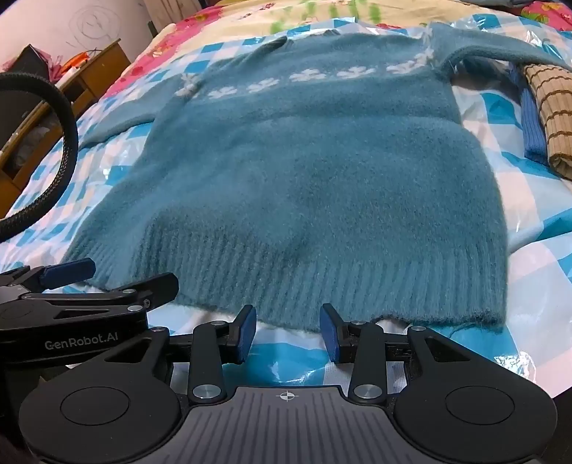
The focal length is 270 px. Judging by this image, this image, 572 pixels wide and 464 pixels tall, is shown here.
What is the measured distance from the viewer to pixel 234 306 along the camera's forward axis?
188mm

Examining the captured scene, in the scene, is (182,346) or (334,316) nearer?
(182,346)

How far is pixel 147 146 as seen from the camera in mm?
357

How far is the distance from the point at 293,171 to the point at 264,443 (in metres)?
0.226

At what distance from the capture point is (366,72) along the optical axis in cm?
33.2

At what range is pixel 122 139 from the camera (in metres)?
0.416

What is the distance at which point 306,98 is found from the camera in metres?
0.318

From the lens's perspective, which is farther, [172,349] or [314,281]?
[314,281]

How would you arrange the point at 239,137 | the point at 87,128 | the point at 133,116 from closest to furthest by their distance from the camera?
the point at 239,137 → the point at 133,116 → the point at 87,128

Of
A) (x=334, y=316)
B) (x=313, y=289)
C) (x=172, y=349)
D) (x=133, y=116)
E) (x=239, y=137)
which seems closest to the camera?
(x=172, y=349)

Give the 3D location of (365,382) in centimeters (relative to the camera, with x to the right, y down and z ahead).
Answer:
(2.0, 3.7, 5.9)

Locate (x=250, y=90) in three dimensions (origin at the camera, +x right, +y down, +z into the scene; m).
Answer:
(-0.056, -0.225, 0.392)

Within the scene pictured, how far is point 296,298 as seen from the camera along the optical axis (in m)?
0.183

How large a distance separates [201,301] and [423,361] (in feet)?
0.543

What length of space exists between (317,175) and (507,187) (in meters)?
0.169

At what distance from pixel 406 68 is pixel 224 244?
13.24 inches

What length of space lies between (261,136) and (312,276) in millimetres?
185

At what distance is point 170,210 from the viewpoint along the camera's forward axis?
21.8cm

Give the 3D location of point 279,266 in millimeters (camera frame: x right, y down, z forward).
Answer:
(-5, 24, 195)

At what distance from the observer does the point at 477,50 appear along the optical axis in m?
0.224

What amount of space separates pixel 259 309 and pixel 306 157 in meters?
0.146

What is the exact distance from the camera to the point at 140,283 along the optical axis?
137mm

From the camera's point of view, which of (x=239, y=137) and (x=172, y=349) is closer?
(x=172, y=349)
